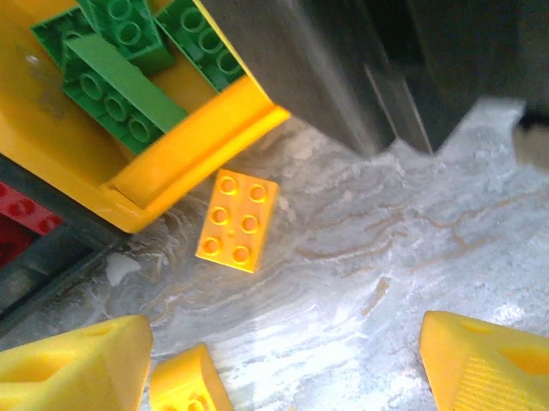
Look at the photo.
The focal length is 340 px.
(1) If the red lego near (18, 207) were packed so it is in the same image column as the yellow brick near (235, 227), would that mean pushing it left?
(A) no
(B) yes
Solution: A
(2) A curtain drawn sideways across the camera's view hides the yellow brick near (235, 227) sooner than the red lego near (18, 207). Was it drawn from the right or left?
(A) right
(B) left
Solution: A
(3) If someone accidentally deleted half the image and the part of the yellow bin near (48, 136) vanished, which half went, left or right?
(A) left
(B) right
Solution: A
